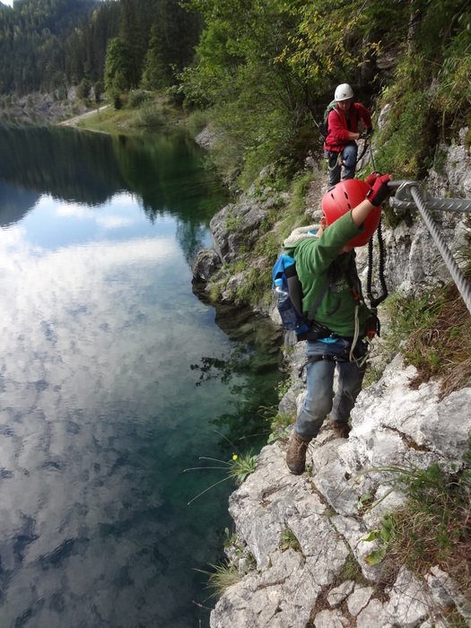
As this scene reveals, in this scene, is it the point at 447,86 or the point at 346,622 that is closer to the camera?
the point at 346,622

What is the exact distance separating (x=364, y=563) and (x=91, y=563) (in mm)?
4665

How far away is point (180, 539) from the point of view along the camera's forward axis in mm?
6070

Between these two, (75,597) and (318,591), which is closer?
(318,591)

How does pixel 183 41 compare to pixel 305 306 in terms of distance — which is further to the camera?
pixel 183 41

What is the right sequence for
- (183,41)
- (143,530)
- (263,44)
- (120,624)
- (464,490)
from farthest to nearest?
(183,41), (263,44), (143,530), (120,624), (464,490)

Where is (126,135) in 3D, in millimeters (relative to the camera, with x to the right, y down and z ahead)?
(-14745, -23990, 53000)

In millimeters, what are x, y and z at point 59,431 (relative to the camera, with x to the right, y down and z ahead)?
(-3778, 2535, 8453)

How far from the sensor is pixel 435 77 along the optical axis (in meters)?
4.89

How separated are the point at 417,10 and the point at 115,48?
89.8m

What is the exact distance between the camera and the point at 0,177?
36.8 metres

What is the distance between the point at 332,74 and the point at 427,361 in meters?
12.9

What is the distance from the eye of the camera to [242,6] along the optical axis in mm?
13633

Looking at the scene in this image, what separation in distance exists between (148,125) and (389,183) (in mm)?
63271

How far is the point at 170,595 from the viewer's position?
215 inches

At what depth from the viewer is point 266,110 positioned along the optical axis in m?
15.1

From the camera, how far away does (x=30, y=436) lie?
27.7 ft

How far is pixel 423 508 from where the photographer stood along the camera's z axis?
2.69m

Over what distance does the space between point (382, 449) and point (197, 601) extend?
12.9 feet

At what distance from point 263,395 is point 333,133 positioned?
5.36 m

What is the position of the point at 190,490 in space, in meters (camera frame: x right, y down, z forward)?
(-0.77, 3.04, 6.79)

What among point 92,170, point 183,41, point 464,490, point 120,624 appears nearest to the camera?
point 464,490

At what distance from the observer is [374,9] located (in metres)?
5.12
